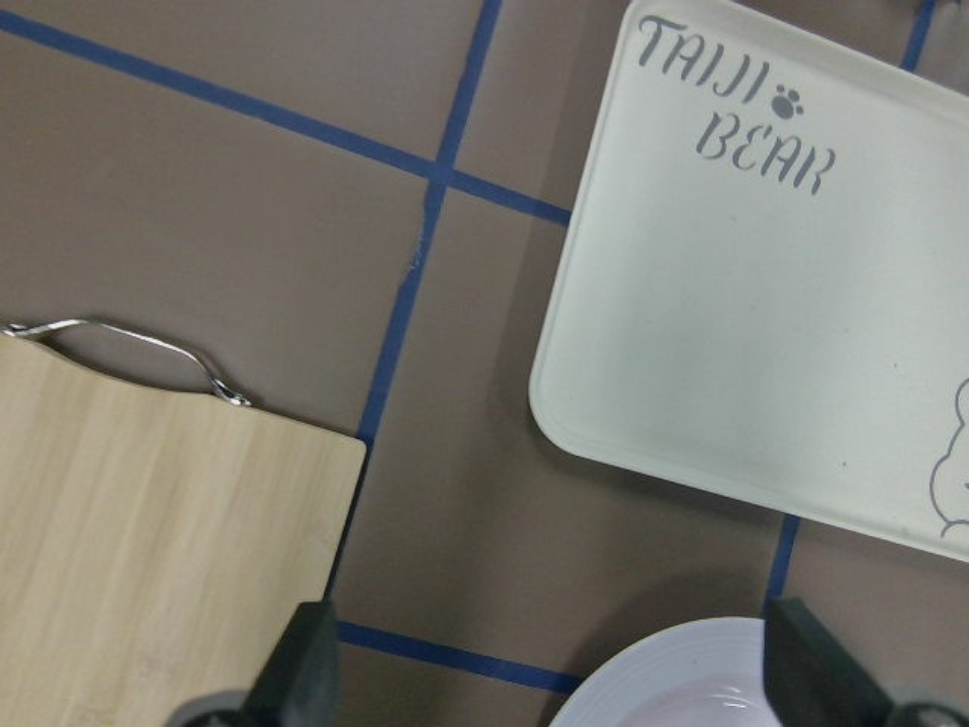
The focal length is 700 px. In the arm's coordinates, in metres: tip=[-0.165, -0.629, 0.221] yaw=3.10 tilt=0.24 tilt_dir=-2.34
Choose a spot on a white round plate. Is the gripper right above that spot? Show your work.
White round plate: pixel (691, 674)
Spot straight below the gripper: (448, 502)
Error right in the picture ≈ 0.126 m
Error up in the picture ≈ -0.092 m
Picture right, in the arm's axes = (cos(yaw), sin(yaw)) = (cos(3.10), sin(3.10)) = (-0.999, 0.042)
Picture up, in the arm's axes = (-sin(yaw), cos(yaw)) = (-0.042, -0.999)
Move = error right · picture right + error up · picture up = 0.126 · (-0.999, 0.042) + (-0.092) · (-0.042, -0.999) = (-0.122, 0.097) m
New position = tip + move = (-0.165, -0.629) + (-0.122, 0.097) = (-0.287, -0.532) m
Distance to move = √((-0.122)² + 0.097²) = 0.156 m
Lined up (within 0.02 m)? 0.156 ≥ 0.02, so no
